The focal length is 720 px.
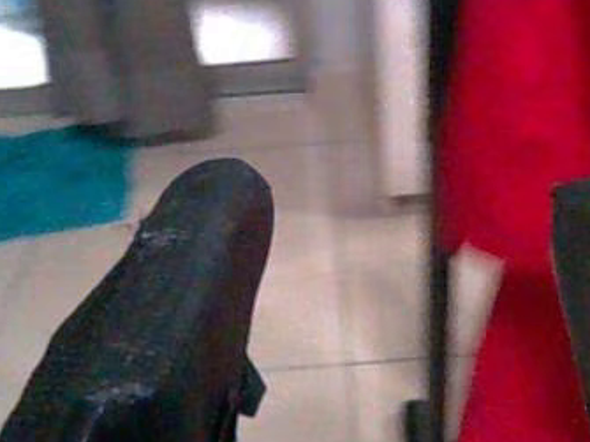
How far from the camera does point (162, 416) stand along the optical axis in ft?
0.210

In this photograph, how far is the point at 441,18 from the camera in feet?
1.263

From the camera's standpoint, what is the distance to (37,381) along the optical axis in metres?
0.068

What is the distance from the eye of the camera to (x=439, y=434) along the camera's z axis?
71.9 cm

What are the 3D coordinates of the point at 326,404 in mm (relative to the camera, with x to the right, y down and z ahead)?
(45, 245, 999)

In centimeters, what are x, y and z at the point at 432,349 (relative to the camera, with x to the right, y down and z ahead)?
(12.3, 11.3, 64.5)

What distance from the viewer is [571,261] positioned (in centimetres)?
9.1

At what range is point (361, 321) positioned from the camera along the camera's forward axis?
3.547 feet

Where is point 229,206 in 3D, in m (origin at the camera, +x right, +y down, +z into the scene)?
(-0.007, -0.002, 0.083)

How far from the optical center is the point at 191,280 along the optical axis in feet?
0.235

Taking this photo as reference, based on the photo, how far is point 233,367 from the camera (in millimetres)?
82

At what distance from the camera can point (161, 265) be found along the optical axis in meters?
0.075
